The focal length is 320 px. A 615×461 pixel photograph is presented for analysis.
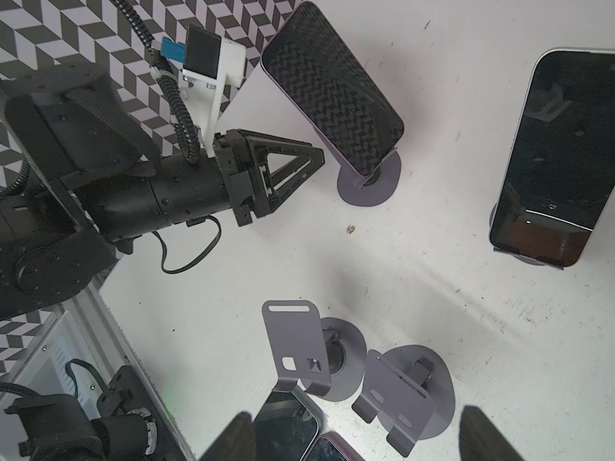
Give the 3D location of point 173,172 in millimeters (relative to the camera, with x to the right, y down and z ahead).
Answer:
(-107, -43, 272)

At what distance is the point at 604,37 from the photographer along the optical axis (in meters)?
0.338

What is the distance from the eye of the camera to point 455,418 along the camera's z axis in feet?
0.919

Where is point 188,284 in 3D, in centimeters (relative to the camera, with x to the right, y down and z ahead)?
(-16.8, 7.5, 47.4)

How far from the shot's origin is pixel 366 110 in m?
0.334

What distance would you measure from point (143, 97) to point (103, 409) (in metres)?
0.433

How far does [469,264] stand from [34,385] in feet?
2.246

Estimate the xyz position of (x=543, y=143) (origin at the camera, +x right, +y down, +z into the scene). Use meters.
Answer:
(0.168, -0.057, 0.217)

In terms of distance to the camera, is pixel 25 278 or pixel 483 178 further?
pixel 483 178

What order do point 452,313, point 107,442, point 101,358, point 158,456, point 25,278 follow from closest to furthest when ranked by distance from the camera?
1. point 158,456
2. point 25,278
3. point 452,313
4. point 107,442
5. point 101,358

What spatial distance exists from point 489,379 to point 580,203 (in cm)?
16.2

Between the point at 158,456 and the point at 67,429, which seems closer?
the point at 158,456

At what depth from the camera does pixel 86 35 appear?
0.452 m

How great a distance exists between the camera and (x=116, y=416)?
0.401m

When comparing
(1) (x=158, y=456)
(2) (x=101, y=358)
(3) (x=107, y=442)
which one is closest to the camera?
(1) (x=158, y=456)

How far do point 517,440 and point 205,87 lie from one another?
0.381 m

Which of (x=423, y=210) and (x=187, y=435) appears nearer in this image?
(x=187, y=435)

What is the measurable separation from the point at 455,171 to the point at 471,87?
0.109 metres

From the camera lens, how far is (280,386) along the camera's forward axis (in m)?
0.300

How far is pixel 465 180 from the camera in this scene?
35.0cm

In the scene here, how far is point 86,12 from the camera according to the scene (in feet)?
1.449

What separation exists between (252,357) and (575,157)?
14.33 inches

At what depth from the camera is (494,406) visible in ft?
0.887
